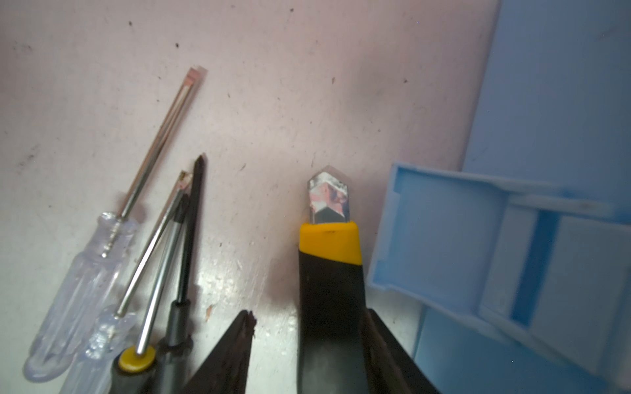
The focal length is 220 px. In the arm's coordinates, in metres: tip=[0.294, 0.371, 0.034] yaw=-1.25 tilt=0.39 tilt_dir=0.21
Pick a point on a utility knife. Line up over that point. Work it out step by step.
Utility knife: pixel (329, 272)
Where the gripper would land: (299, 309)
Gap right in the picture ≈ 0.015 m
Gap up in the picture ≈ 0.016 m
Picture right, in the arm's axes = (cos(yaw), sin(yaw)) = (cos(-1.25), sin(-1.25)) = (0.315, -0.949)
Picture up, in the arm's axes = (-sin(yaw), cos(yaw)) = (0.949, 0.315)
Move = gap right × picture right + gap up × picture up = 0.015 × (0.315, -0.949) + 0.016 × (0.949, 0.315) = (0.020, -0.009) m
New position = tip + move = (0.294, 0.371) + (0.020, -0.009) = (0.314, 0.362) m
Length of the move = √(0.020² + (-0.009)²) = 0.022 m
Lined up already (within 0.02 m)? 0.022 ≥ 0.02, so no
